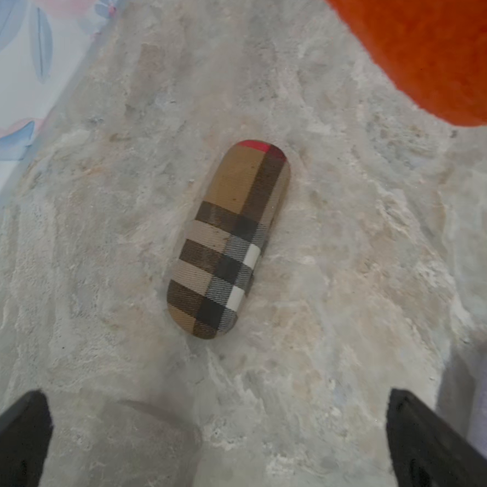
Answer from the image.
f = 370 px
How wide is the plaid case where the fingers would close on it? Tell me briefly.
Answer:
A grasp on the plaid case requires a jaw opening of about 6.0cm.
